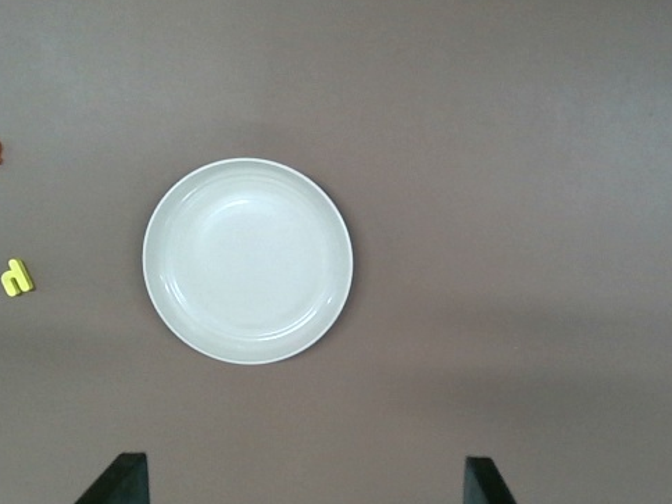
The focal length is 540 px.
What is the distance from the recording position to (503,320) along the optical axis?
543mm

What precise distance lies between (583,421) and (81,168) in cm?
57.3

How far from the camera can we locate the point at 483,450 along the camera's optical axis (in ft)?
1.840

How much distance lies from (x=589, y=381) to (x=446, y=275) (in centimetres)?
19.2

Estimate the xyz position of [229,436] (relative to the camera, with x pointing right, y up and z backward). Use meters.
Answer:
(-0.112, -0.195, -0.560)

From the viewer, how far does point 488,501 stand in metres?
0.119

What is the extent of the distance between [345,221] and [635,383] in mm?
350

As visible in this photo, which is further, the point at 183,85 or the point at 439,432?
the point at 439,432

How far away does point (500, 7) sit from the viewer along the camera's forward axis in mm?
505

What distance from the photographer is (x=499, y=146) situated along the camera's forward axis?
20.54 inches

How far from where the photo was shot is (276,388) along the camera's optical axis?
0.553 m

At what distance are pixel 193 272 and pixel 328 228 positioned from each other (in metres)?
0.140

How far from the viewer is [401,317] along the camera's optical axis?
1.780 ft

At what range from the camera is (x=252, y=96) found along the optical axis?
1.690 feet

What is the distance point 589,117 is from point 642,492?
0.406m

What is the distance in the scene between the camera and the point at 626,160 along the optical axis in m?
0.524

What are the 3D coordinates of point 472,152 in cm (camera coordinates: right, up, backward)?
(13.3, 9.7, -52.2)

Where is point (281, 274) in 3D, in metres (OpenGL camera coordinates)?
(-0.054, -0.022, -0.533)

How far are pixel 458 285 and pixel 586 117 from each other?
0.668ft

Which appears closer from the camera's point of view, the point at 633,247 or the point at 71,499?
the point at 633,247
